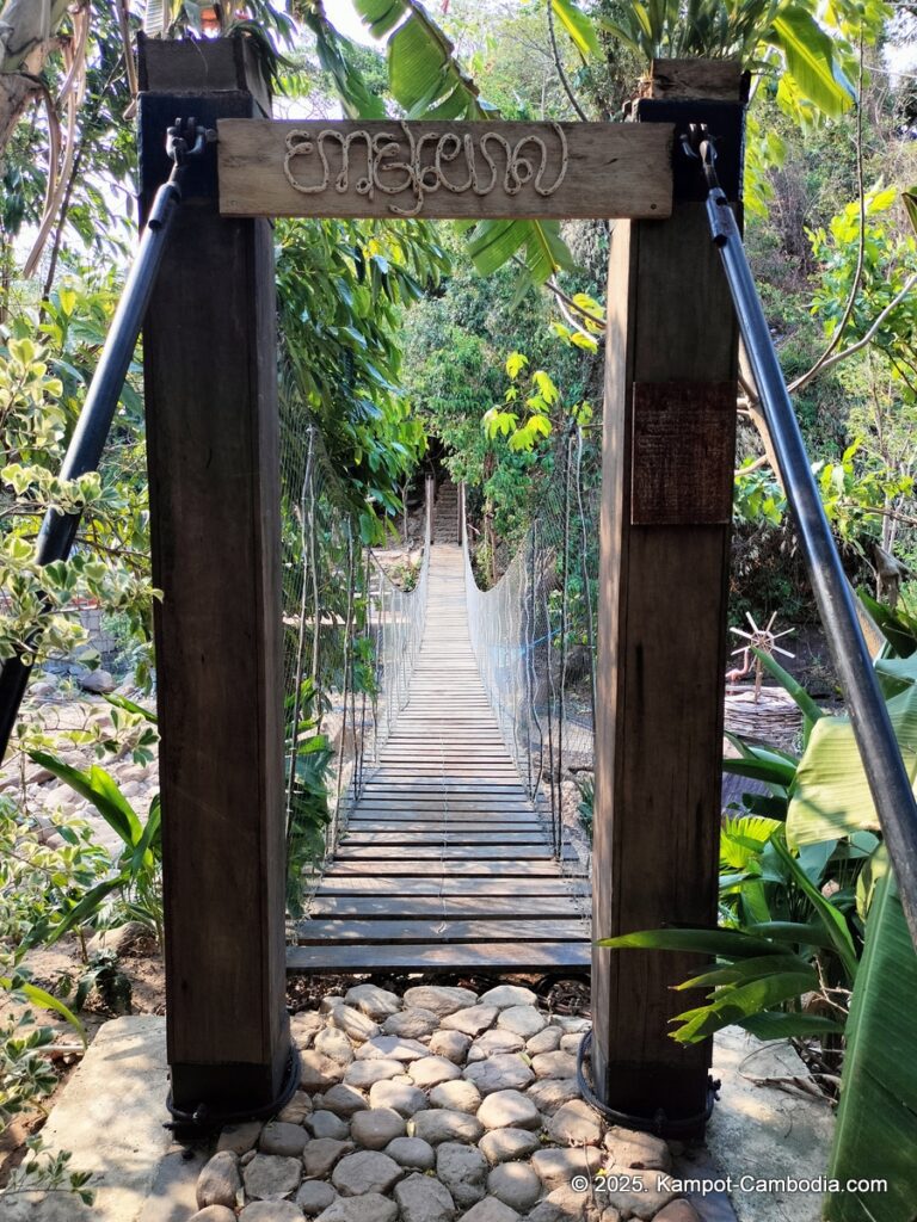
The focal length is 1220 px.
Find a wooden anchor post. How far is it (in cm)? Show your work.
Location: (665, 603)
Edge pixels: (644, 1116), (695, 60)
Apparent size = √((695 - 644)² + (1116 - 60)²) = 1057 px
Real size ≈ 273.9 cm
Depth = focal length × real size / apparent size = 1220 × 273.9 / 1057 = 316.1 cm
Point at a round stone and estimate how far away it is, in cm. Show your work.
Location: (565, 1165)
Edge pixels: (535, 1168), (601, 1160)
Apparent size = √((601 - 535)² + (1168 - 1160)²) = 66 px
Real size ≈ 17.0 cm
Depth = focal length × real size / apparent size = 1220 × 17.0 / 66 = 314.2 cm
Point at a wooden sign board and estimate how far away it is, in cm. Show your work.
Location: (445, 170)
Edge pixels: (221, 166), (669, 173)
Apparent size = √((669 - 221)² + (173 - 166)²) = 448 px
Real size ≈ 110.1 cm
Depth = focal length × real size / apparent size = 1220 × 110.1 / 448 = 299.8 cm
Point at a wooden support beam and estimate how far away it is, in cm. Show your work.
Location: (213, 605)
Edge pixels: (205, 41), (227, 1104)
Apparent size = √((227 - 205)² + (1104 - 41)²) = 1063 px
Real size ≈ 274.3 cm
Depth = focal length × real size / apparent size = 1220 × 274.3 / 1063 = 314.8 cm
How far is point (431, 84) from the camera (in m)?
4.06
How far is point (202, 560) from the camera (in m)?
3.13
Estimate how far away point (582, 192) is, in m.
3.01
